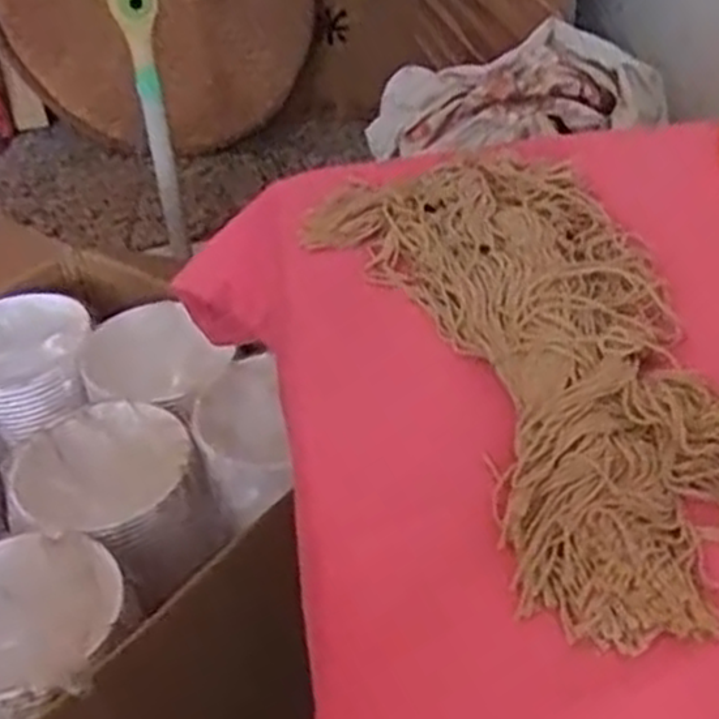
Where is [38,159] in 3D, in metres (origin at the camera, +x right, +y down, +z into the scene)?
(-0.795, -0.496, 2.493)

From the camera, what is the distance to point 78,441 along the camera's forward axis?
97.1cm

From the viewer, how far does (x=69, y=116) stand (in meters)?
2.39

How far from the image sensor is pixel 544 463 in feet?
1.42

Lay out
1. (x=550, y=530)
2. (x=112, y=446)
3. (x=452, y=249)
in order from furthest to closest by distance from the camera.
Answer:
1. (x=112, y=446)
2. (x=452, y=249)
3. (x=550, y=530)

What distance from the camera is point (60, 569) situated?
83.4 cm

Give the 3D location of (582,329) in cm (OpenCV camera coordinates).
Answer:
(11.6, -1.6, 49.8)

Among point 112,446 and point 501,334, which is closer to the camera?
point 501,334

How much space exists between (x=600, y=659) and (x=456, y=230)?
11.30 inches

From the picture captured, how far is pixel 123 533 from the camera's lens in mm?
881

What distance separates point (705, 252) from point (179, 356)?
0.56 m

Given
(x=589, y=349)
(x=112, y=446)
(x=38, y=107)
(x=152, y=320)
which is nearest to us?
(x=589, y=349)

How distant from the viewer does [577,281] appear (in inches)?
21.22

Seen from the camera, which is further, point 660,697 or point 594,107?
point 594,107

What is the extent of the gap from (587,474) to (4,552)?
1.921ft

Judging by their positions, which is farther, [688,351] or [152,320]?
[152,320]

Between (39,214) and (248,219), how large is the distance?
1608 mm

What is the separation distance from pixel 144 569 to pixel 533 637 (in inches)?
21.20

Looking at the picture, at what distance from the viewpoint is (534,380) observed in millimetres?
479

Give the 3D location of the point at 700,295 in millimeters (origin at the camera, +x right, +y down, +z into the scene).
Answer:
(275, -52, 765)

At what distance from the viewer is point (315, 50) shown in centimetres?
243.3

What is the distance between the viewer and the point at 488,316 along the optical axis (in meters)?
0.53

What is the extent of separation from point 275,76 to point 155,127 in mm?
687
